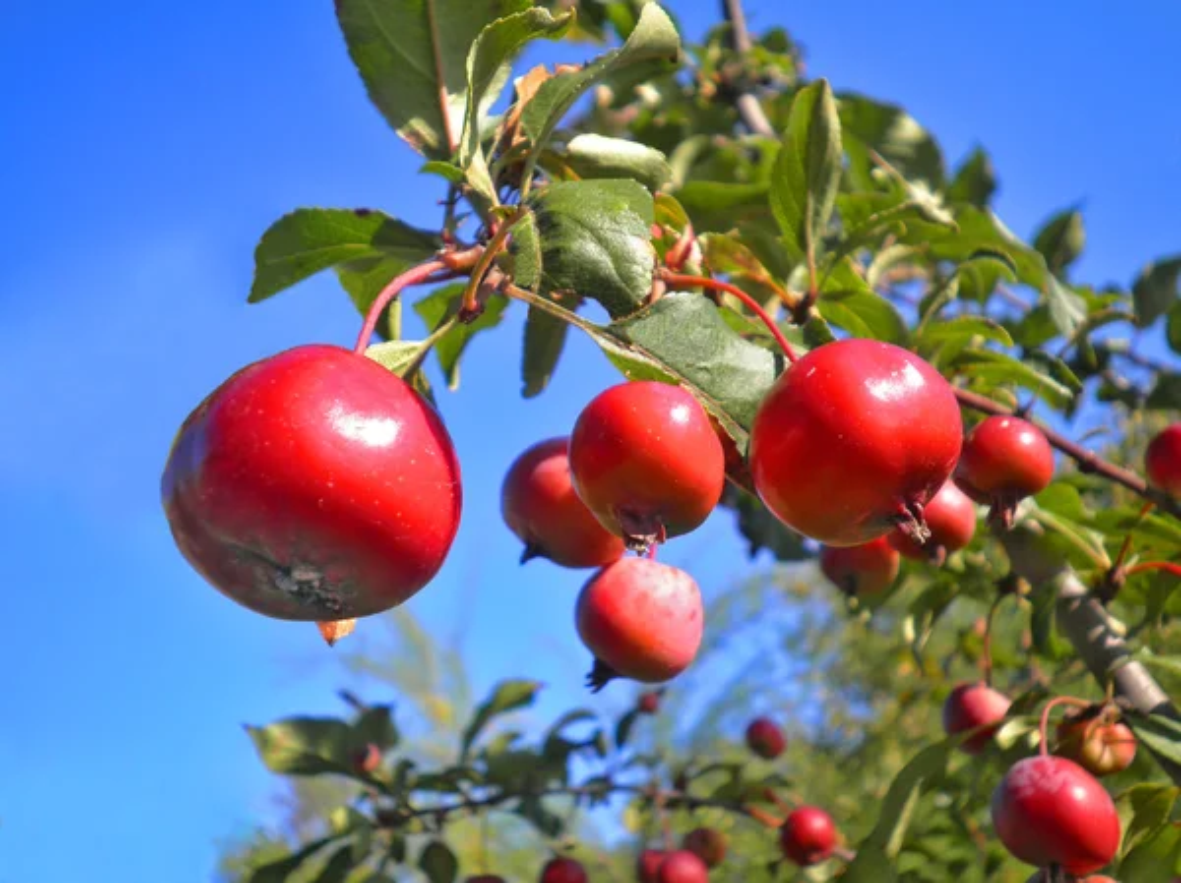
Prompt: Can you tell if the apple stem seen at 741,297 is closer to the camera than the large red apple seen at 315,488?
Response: No

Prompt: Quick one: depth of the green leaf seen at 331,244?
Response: 0.257 m

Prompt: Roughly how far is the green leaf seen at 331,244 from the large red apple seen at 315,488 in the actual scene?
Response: 0.074 m

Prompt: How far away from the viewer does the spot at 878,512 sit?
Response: 0.206 m

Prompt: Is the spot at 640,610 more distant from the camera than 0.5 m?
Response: No

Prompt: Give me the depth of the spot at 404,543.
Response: 0.198 m

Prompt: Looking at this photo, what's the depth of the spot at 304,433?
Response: 0.194 m

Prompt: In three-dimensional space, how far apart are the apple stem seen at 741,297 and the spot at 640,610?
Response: 0.055 m

